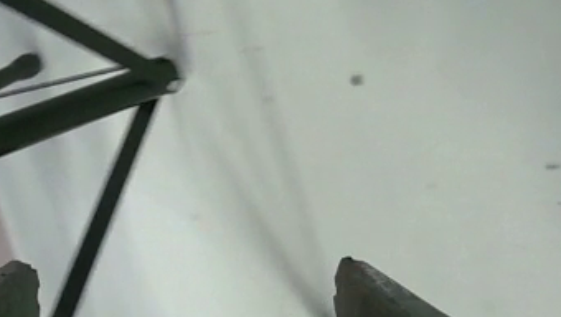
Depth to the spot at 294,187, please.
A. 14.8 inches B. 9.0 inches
A
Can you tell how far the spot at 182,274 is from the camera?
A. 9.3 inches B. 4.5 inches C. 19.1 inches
C
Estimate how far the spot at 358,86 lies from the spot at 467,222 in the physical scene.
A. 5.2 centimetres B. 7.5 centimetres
B
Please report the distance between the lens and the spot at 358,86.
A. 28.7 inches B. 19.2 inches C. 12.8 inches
C
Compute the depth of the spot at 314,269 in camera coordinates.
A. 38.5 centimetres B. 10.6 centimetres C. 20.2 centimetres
A
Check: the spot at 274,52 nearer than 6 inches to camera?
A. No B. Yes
A
